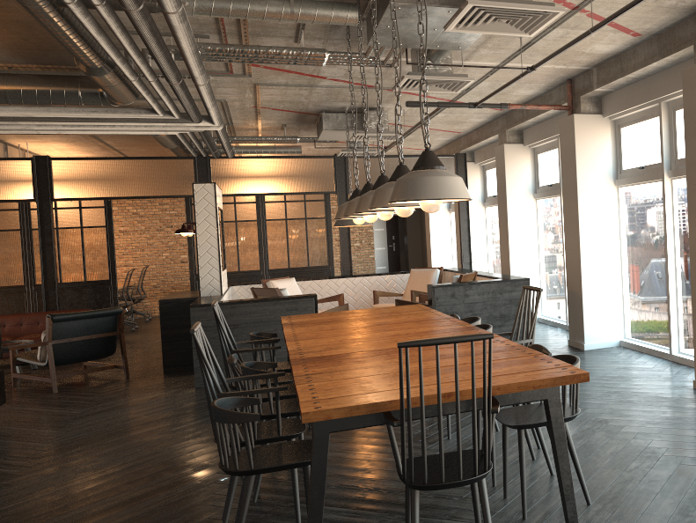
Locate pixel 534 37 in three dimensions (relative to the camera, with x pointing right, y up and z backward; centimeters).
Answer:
(157, 198, -628)

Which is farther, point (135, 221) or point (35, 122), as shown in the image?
point (135, 221)

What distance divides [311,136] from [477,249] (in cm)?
343

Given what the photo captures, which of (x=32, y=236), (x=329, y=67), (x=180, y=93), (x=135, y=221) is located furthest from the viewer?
(x=135, y=221)

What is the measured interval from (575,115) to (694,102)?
8.29ft

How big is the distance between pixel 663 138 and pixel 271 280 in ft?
19.4

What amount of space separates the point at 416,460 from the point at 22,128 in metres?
7.16

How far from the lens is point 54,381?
28.6ft

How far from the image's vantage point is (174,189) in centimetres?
1221

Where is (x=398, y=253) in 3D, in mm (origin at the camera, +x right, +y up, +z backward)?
(1301, 216, -19925)

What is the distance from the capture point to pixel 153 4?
497 centimetres

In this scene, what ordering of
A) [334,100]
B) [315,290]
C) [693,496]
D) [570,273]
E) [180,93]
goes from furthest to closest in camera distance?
1. [315,290]
2. [334,100]
3. [570,273]
4. [180,93]
5. [693,496]

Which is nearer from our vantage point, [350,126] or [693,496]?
[693,496]

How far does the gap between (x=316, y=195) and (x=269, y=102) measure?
387cm

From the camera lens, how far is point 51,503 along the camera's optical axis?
493cm

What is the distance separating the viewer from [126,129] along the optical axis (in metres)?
9.24

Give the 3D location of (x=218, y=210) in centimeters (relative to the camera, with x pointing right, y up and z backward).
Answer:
(-141, 60, -949)

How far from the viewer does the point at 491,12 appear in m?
4.40

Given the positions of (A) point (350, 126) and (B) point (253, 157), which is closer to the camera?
(A) point (350, 126)

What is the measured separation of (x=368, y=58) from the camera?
6404mm

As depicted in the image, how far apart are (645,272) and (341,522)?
487 cm

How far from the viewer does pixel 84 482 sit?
527cm

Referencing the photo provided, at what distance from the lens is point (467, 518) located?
3656 mm
